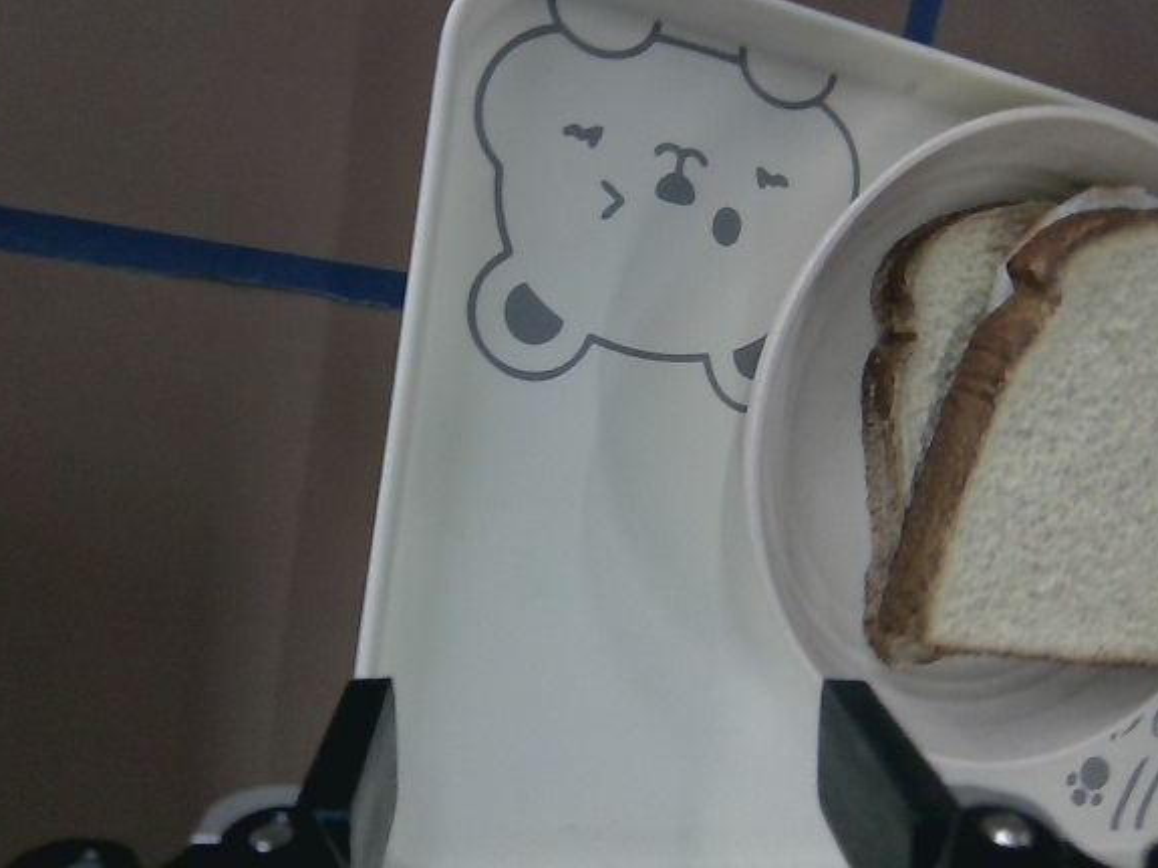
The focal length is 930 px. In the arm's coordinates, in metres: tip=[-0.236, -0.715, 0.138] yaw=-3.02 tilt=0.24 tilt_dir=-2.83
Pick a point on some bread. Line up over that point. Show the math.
Bread: pixel (1034, 550)
Going straight down, the gripper lands at: (495, 573)
Gap right in the image ≈ 0.157 m
Gap up in the image ≈ -0.001 m
Image right, in the arm's axes = (cos(yaw), sin(yaw)) = (cos(-3.02), sin(-3.02)) = (-0.993, -0.121)
Image up, in the arm's axes = (-sin(yaw), cos(yaw)) = (0.121, -0.993)
Move = gap right * image right + gap up * image up = 0.157 * (-0.993, -0.121) + (-0.001) * (0.121, -0.993) = (-0.156, -0.018) m
Target = tip + move = (-0.236, -0.715) + (-0.156, -0.018) = (-0.392, -0.733) m
Distance to move = sqrt((-0.156)^2 + (-0.018)^2) = 0.157 m
Lined up to begin with (within 0.02 m)? 0.157 >= 0.02, so no
